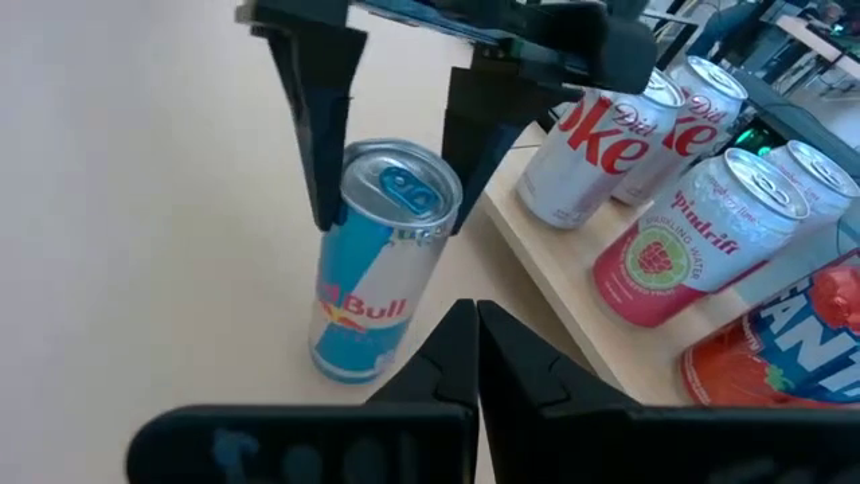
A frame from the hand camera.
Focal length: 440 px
Prompt: How much jaw opening does the raspberry-print can require (cm)?
Response: ~6.8 centimetres

